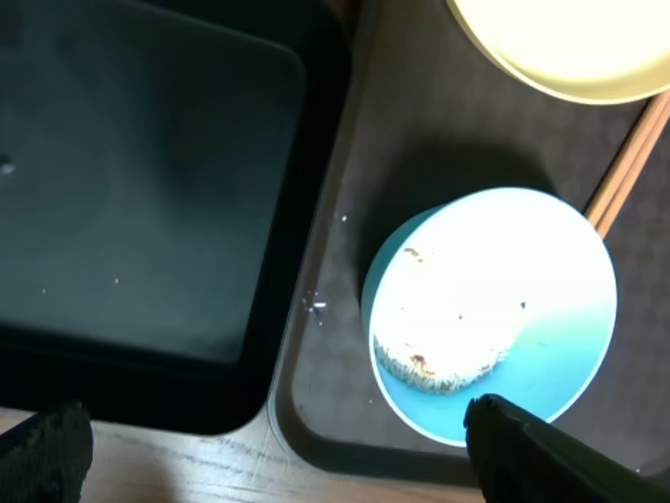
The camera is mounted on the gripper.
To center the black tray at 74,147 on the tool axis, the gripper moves 9.1 centimetres to the left and 2.5 centimetres up.
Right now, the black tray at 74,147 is 16.8 centimetres from the gripper tips.
